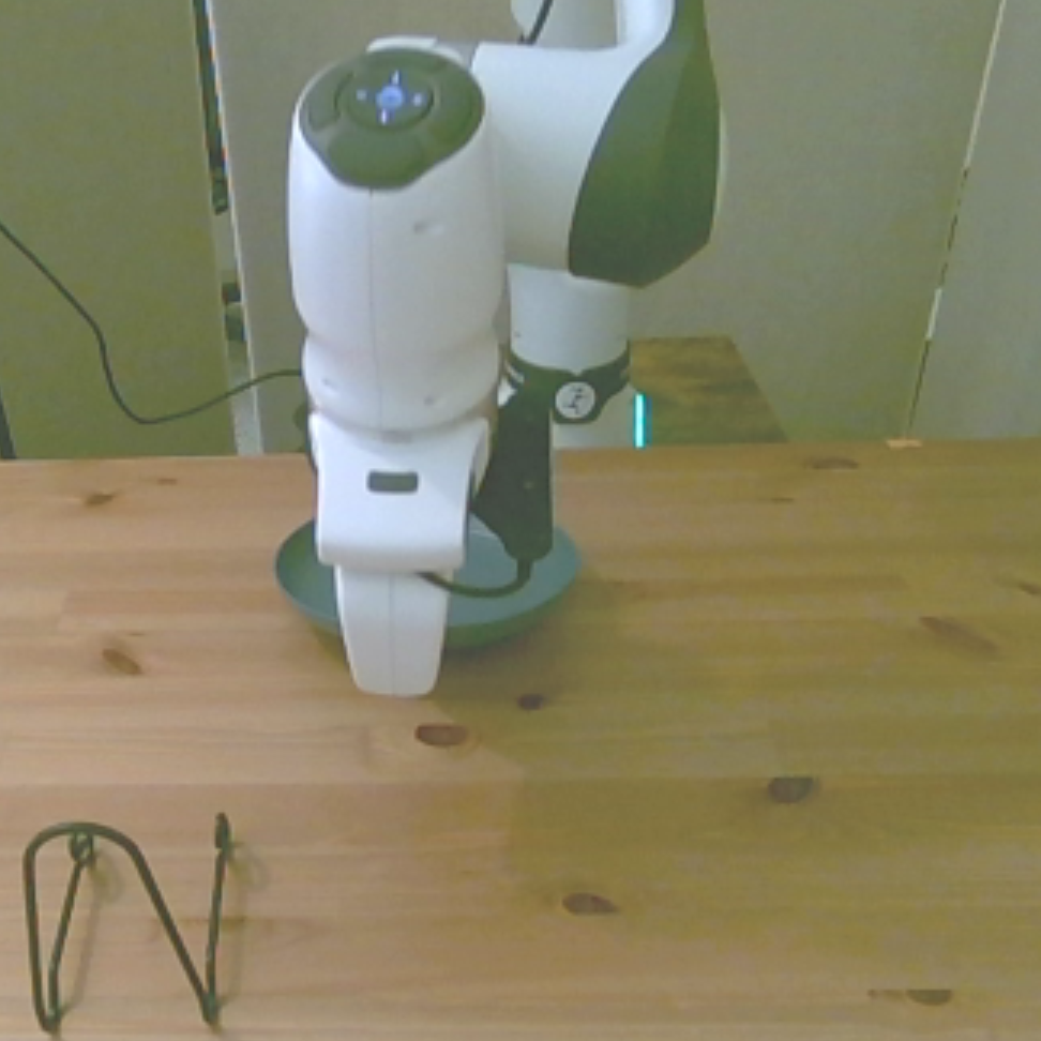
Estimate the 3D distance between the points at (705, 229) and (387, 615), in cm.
21.5
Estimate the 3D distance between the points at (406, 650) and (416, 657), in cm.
0.6
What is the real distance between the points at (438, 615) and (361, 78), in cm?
22.1
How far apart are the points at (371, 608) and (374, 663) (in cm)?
3.3
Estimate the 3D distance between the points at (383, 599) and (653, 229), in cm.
19.2
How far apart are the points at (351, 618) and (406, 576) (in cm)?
3.1
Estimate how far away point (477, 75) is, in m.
0.53
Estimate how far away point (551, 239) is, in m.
0.54
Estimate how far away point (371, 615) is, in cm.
55.0
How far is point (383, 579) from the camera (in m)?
0.55
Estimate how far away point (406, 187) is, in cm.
45.3
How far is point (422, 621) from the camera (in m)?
0.55
